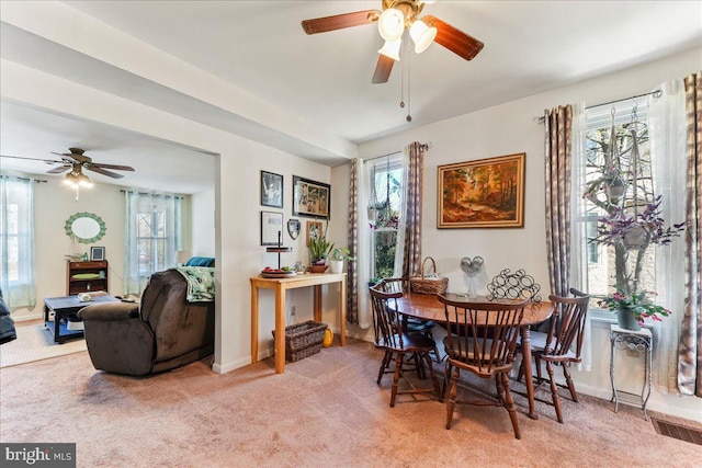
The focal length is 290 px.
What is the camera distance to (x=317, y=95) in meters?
2.67

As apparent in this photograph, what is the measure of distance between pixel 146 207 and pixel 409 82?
247 inches

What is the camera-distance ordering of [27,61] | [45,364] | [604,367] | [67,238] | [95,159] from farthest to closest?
[67,238]
[95,159]
[45,364]
[604,367]
[27,61]

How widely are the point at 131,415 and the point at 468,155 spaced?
12.0 ft

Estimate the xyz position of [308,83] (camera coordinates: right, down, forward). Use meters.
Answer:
(-0.36, -1.28, 2.47)

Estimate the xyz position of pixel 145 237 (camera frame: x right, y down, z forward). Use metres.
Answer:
(-4.43, 0.07, 6.25)

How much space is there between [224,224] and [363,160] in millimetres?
1893

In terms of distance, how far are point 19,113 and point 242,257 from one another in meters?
2.41

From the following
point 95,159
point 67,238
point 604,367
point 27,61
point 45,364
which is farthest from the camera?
point 67,238

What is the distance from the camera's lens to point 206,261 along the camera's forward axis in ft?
18.2

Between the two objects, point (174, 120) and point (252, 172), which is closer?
point (174, 120)

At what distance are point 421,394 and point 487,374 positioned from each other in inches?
30.3

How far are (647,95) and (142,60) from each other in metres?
3.62

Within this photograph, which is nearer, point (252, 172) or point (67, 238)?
point (252, 172)

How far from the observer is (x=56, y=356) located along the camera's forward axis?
127 inches

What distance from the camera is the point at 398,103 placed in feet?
9.34

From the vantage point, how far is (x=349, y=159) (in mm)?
3883

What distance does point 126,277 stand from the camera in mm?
5898

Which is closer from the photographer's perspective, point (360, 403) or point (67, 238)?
point (360, 403)

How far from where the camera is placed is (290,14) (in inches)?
68.4

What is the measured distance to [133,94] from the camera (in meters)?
2.18

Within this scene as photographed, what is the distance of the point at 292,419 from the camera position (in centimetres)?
207

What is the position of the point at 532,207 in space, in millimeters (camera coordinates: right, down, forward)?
(1640, -238, 2617)
